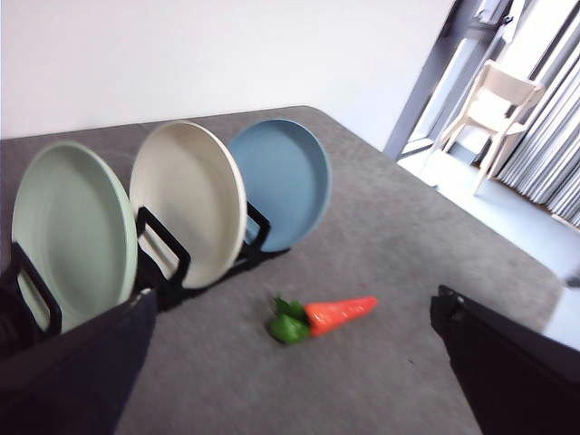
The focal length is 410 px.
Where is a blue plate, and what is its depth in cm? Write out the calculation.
Location: (283, 162)
Edge pixels: (268, 120), (305, 235)
Apparent span = √((305 - 268)² + (235 - 120)²) = 121 px
True span ≈ 18.7 cm
Depth = focal length · true span / apparent span = 410 · 18.7 / 121 = 63.4 cm
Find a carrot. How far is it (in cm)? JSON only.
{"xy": [327, 316], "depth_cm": 53.4}
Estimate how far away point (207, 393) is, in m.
0.101
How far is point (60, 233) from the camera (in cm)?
45.4
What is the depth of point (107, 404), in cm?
5.8
